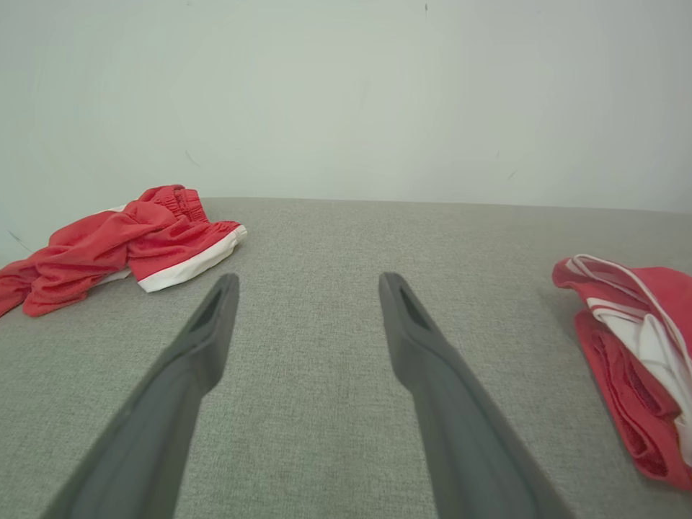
true distance the crumpled garment near (131, 238) to pixel (287, 273): 13.9 centimeters
depth at pixel (254, 222): 41.8 centimeters
sensor-to-pixel (277, 218) distance: 43.0 centimeters
camera range to pixel (269, 445): 18.9 centimeters
viewer distance to the crumpled garment near (131, 238): 28.1 centimeters
depth to pixel (510, 329): 26.7 centimeters
viewer distance to pixel (274, 369): 22.9 centimeters
